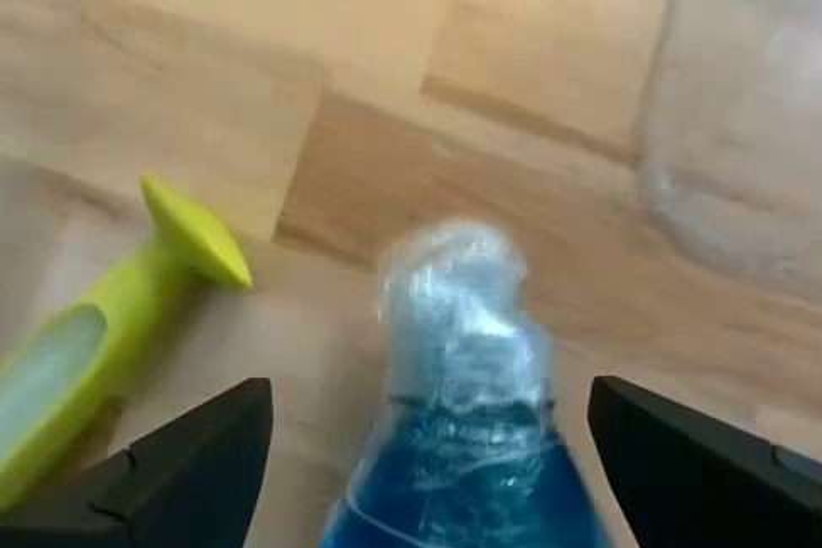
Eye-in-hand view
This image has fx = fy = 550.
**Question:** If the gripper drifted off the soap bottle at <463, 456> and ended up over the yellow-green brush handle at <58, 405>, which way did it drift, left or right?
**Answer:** left

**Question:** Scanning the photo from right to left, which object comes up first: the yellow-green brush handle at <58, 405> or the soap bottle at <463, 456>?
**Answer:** the soap bottle

